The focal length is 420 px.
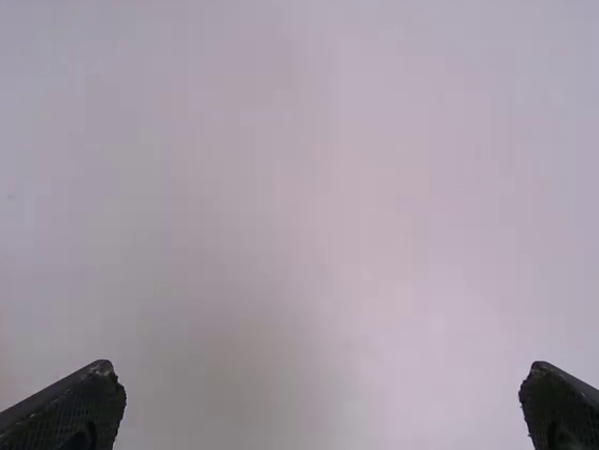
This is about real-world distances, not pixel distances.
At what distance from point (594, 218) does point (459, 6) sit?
170mm

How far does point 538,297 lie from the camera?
24.2 centimetres

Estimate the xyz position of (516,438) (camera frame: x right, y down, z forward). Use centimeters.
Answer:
(12.0, 11.8, 22.2)

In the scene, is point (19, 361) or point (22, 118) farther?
point (22, 118)

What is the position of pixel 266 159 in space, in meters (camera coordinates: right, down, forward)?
(-0.020, -0.039, 0.254)

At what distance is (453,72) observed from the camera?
278 millimetres

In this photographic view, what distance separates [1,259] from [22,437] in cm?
20.1

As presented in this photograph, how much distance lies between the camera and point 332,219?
9.72 inches

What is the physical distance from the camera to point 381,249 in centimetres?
24.4

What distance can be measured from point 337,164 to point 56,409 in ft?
0.674

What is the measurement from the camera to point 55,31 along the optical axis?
26.6 cm

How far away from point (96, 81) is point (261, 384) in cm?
20.4

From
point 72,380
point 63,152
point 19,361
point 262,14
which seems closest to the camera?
point 72,380

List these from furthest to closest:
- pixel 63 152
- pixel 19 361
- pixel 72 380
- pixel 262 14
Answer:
pixel 262 14
pixel 63 152
pixel 19 361
pixel 72 380

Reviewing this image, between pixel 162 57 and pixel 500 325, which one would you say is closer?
pixel 500 325

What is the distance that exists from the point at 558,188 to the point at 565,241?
3.5 cm

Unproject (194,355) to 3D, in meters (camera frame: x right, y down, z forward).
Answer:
(-0.056, 0.069, 0.223)

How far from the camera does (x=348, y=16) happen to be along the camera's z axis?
28.4cm

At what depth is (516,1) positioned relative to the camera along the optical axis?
0.973 ft

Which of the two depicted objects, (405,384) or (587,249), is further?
(587,249)

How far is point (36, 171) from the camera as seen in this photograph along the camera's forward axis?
9.57 inches

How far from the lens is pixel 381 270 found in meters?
0.241

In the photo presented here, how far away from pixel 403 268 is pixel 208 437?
13.9cm
